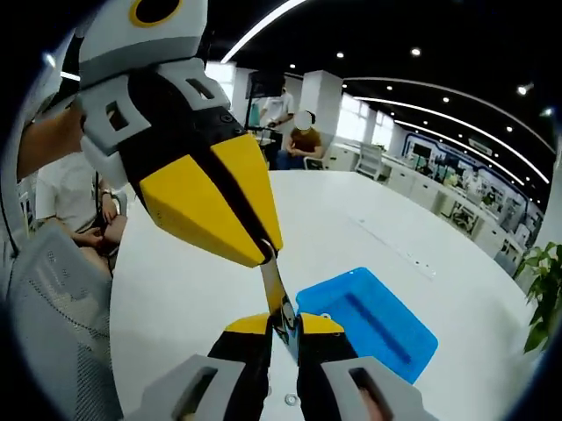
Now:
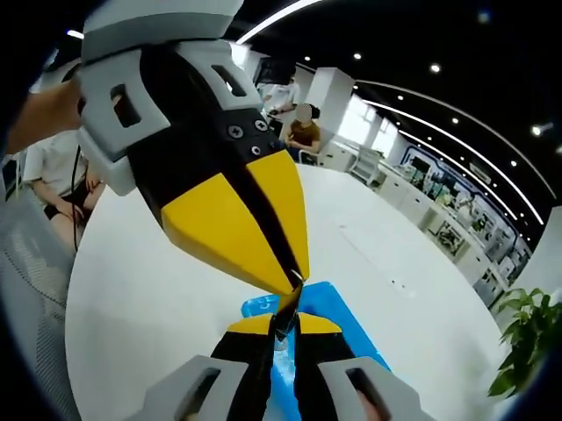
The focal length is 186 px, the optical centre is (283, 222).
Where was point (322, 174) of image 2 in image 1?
[328, 176]
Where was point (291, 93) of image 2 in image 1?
[285, 103]
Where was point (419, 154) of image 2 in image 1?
[418, 140]
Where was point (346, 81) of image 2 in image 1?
[334, 81]
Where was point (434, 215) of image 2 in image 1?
[444, 198]
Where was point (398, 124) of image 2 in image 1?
[392, 114]
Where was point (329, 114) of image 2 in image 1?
[324, 117]
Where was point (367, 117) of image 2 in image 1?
[361, 114]
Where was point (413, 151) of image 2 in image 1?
[412, 138]
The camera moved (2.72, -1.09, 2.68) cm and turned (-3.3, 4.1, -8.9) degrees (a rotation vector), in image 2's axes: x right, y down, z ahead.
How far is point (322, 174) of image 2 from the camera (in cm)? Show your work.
Match in image 1: (328, 176)
Lens distortion: small
Corrected for the turn = (328, 176) rotated by (3.3, -4.1, 8.9) degrees = (322, 172)
Shift in y = 172 - 174 = -2 px, too small to triangulate
Depth ~ 85.5 cm
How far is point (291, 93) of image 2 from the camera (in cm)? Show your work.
Match in image 1: (285, 103)
Lens distortion: too large to triangulate
Depth ~ 224.3 cm
